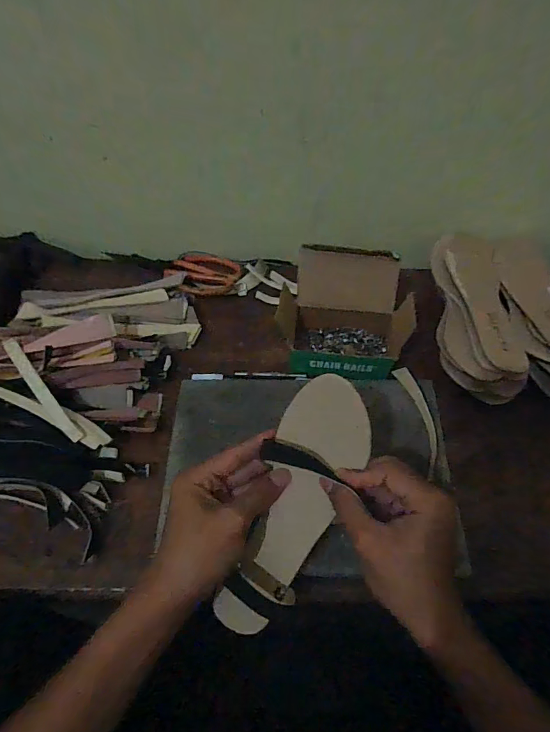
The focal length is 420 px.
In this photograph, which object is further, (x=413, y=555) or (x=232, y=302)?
(x=232, y=302)

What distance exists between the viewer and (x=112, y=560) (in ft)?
1.33

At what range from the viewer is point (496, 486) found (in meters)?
0.44

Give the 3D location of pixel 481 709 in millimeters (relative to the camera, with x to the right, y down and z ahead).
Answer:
(146, 243, 271)

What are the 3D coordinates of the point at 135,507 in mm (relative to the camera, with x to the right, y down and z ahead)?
(-143, 145, 430)

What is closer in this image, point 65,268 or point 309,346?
point 309,346

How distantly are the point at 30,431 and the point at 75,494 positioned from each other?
79mm

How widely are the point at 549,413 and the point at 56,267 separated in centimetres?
66.7

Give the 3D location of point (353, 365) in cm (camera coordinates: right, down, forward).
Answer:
(9.5, 0.0, 51.1)

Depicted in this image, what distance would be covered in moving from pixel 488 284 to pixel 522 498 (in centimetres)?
26.4

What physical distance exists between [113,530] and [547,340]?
1.669 ft

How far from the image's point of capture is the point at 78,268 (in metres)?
0.63

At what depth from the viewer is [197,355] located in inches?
21.10

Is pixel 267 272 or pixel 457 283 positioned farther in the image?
pixel 267 272

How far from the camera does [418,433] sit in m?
0.46

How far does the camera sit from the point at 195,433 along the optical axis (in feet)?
1.52

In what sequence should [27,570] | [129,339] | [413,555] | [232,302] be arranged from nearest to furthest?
1. [413,555]
2. [27,570]
3. [129,339]
4. [232,302]

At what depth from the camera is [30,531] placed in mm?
410

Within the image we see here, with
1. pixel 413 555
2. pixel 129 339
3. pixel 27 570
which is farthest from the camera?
pixel 129 339

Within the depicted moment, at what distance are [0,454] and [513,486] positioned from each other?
532 mm

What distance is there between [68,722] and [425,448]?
375 mm

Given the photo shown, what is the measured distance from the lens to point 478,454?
1.514 feet

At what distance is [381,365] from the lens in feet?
1.67
